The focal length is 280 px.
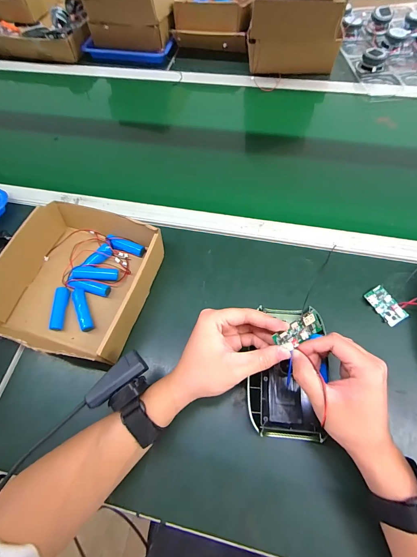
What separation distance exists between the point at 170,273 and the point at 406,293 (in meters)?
0.36

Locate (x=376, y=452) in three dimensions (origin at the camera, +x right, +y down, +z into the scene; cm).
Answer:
(16.0, 16.5, 26.8)

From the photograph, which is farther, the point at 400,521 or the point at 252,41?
the point at 252,41

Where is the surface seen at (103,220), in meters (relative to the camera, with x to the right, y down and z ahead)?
(-0.213, -0.116, 0.555)

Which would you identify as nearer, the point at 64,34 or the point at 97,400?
the point at 97,400

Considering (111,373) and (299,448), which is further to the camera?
(299,448)

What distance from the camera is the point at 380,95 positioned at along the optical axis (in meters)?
0.63

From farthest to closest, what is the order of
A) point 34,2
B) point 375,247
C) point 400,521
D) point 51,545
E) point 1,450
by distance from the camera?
point 34,2 → point 375,247 → point 1,450 → point 51,545 → point 400,521

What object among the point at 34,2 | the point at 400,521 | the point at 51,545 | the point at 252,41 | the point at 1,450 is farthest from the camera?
the point at 34,2

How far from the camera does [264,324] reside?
0.30 metres

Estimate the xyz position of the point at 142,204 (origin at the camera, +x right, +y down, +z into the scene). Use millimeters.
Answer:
(-129, -142, 536)

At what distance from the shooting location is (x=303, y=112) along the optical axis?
768mm

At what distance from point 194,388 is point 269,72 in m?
0.73

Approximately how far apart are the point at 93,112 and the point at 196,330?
0.88m

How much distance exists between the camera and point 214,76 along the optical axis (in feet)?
2.28

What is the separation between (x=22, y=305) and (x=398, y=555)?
562 mm

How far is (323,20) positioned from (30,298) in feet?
2.60

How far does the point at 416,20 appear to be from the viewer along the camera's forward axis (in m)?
0.73

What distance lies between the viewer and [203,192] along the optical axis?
112.9 centimetres

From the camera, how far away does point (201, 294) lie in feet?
1.43

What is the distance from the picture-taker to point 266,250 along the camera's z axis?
464mm

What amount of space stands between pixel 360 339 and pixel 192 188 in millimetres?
874

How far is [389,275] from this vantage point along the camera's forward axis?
431 mm
